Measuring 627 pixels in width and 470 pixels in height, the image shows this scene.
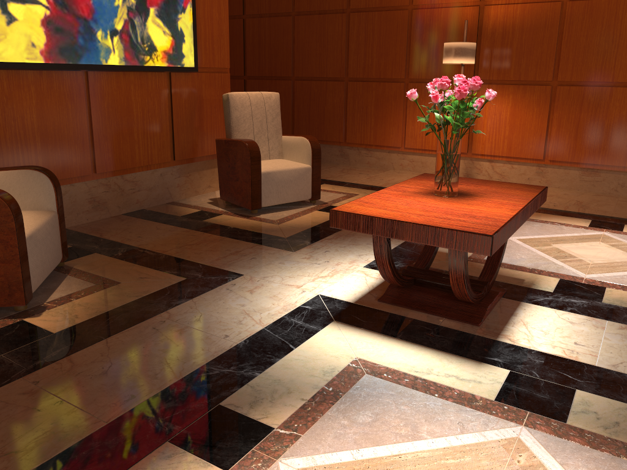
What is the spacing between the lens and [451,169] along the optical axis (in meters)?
2.66

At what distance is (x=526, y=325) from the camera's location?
2523 millimetres

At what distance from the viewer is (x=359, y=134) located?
677 cm

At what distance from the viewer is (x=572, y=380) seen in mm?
2072

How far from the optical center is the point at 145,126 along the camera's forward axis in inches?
175

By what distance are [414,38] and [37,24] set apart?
4.02 meters

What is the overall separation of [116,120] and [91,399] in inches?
109

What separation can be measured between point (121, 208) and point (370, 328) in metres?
2.71

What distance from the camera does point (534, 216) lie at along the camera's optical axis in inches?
178

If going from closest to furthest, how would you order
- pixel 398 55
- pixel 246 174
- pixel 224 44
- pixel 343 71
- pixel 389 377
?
pixel 389 377 < pixel 246 174 < pixel 224 44 < pixel 398 55 < pixel 343 71

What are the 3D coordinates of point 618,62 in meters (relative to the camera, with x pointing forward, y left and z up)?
(5.14, -2.89, 1.43)

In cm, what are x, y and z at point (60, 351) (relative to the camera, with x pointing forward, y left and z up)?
(223, 104, -57)

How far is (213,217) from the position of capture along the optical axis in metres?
4.34

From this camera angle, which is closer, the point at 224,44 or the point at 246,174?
the point at 246,174

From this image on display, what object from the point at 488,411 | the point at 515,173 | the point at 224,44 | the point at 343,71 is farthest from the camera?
the point at 343,71

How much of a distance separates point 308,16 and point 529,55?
273 centimetres

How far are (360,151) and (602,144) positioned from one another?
8.91ft

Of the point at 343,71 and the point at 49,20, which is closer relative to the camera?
the point at 49,20

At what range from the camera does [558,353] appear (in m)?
2.27

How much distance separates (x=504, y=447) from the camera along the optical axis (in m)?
1.69

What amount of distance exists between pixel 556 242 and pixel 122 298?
9.50ft

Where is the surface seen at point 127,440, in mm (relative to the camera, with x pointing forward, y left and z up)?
(1699, 582, -711)

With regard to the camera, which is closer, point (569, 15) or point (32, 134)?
point (32, 134)
